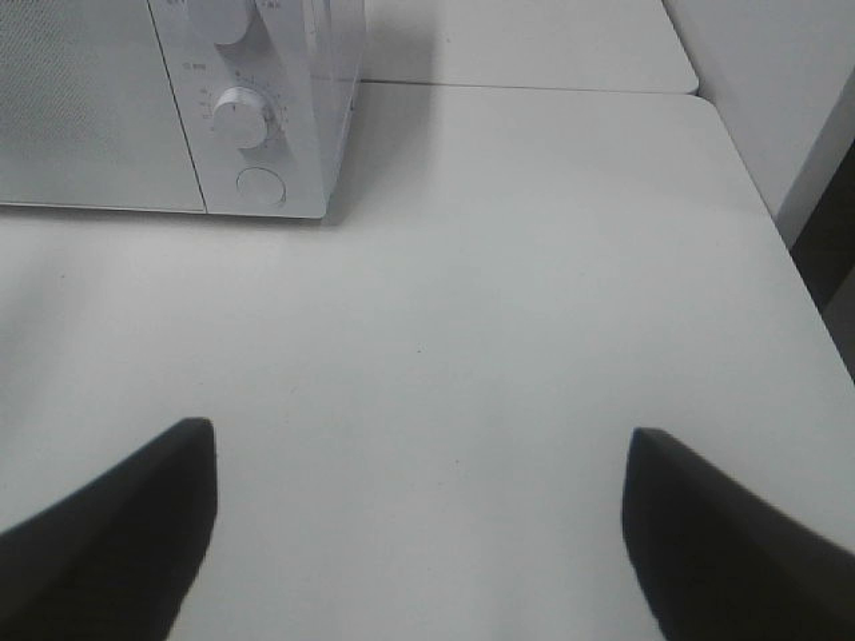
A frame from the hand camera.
What is the distance that the fingertips are from the microwave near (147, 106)?
Options: 41 cm | 26 cm
41 cm
